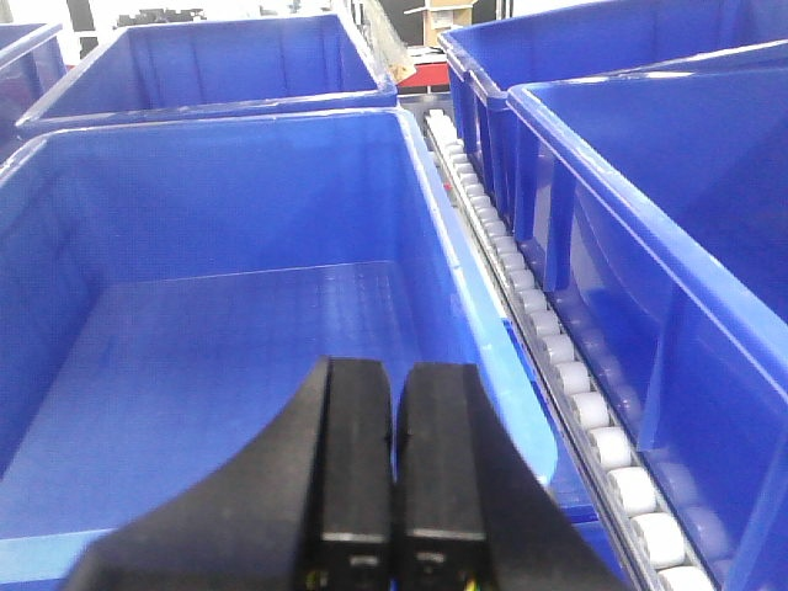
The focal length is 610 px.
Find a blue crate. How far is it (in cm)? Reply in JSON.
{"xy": [261, 67], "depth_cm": 101.3}
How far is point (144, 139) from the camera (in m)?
0.543
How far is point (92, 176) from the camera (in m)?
0.550
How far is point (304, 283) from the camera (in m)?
0.603
